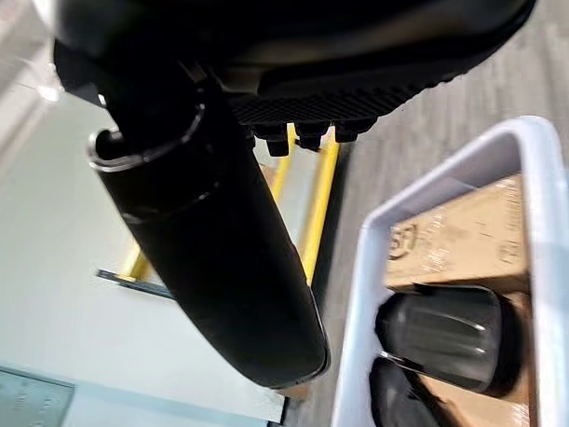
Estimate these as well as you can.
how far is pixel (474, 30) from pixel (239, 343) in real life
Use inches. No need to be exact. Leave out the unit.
3

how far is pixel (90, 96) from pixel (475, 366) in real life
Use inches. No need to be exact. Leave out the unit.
17

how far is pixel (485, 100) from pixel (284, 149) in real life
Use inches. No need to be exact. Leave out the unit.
48

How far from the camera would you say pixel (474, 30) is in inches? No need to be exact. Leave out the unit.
2

